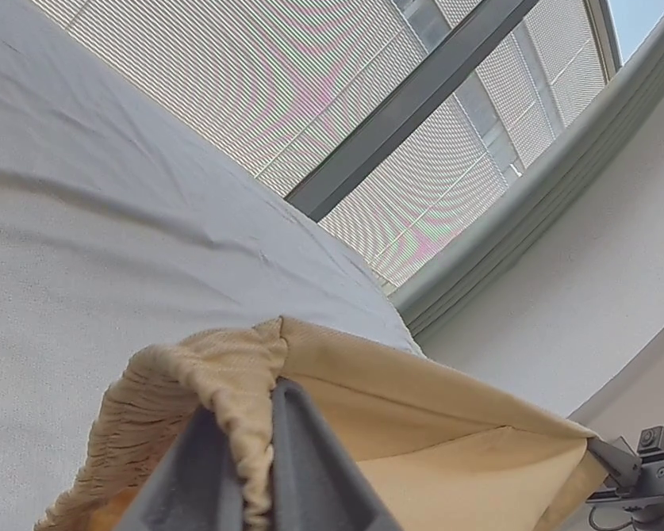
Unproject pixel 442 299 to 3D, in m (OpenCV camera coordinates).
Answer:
(0.549, 0.176, 2.104)

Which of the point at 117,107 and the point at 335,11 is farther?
the point at 335,11

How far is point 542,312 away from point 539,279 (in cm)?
16.8

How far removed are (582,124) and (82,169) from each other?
2.082 metres

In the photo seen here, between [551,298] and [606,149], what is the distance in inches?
31.79

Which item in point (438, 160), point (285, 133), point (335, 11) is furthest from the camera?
point (438, 160)

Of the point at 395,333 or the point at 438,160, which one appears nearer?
the point at 395,333

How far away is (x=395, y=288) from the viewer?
2.114 metres

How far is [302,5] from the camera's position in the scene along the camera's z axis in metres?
1.119

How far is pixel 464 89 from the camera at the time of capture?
1.514 metres

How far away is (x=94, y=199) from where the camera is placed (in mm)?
469

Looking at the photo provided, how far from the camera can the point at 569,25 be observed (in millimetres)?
1581

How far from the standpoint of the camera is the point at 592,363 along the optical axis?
6.020 ft

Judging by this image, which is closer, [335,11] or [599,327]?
[335,11]

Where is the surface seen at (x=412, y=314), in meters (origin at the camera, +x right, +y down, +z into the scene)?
(0.396, 0.242, 2.076)

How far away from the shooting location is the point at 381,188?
165.0cm

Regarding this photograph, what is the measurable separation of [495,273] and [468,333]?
329 millimetres

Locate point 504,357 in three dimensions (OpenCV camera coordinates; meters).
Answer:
(0.851, 0.471, 2.040)

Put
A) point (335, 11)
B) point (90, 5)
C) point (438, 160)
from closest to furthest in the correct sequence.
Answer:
point (90, 5), point (335, 11), point (438, 160)

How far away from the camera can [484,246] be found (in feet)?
6.439

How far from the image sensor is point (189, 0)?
96.2cm

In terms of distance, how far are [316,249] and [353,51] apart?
0.698m

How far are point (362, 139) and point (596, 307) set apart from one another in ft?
4.615
